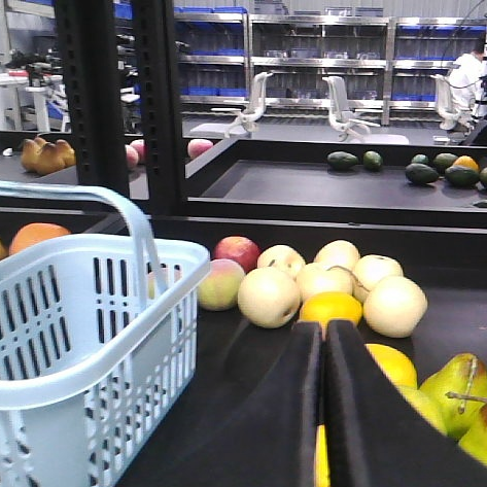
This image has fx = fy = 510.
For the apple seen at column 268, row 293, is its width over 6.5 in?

no

